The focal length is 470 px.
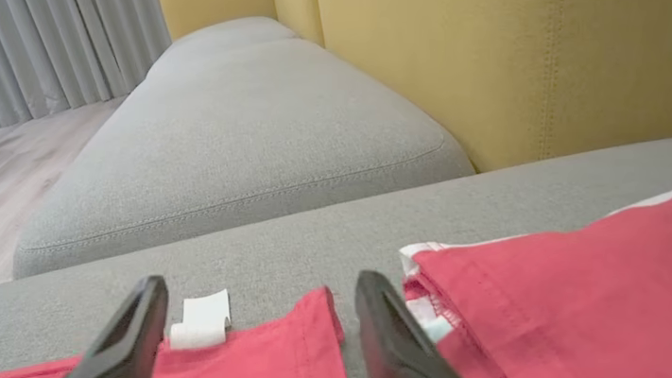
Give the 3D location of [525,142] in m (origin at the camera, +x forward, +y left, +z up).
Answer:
(0.525, -0.191, 0.045)

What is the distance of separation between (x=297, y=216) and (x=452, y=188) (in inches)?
4.58

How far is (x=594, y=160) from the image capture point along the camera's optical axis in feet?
1.280

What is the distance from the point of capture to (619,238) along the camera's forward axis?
0.651ft

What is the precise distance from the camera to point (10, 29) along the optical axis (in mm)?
3082

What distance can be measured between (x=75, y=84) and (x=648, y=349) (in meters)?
3.851

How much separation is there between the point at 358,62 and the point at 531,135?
62.2 cm

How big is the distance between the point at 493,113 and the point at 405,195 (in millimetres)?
227

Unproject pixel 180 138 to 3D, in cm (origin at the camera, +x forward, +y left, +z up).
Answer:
(61.3, 20.8, 6.9)

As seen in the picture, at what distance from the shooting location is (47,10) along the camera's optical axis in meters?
3.108

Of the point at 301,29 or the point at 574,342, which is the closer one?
the point at 574,342

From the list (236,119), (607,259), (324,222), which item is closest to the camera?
(607,259)

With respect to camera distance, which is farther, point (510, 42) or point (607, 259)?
point (510, 42)

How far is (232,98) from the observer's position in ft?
2.516

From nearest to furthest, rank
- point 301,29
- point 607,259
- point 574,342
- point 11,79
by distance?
1. point 574,342
2. point 607,259
3. point 301,29
4. point 11,79

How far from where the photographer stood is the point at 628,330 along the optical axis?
15.3 centimetres

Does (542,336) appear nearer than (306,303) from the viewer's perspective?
Yes

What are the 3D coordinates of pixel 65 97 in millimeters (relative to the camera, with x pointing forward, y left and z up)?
(3324, 2019, 703)

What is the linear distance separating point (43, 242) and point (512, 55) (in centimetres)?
52.6

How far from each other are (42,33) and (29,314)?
143.03 inches

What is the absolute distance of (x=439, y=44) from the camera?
640 mm

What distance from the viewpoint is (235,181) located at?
1.671ft

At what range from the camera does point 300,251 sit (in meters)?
0.292
